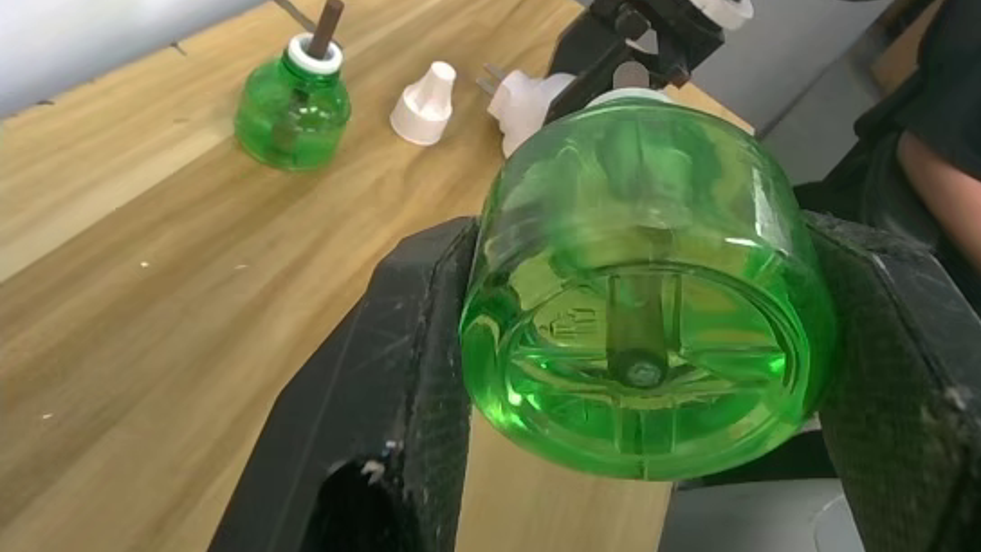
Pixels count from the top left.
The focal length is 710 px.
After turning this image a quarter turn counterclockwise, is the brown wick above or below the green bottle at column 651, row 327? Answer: below
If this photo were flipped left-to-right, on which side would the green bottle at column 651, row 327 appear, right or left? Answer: left
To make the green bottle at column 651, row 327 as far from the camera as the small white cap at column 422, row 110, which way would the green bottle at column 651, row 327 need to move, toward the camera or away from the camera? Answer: away from the camera
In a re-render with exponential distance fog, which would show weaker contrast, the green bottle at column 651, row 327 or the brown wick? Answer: the brown wick
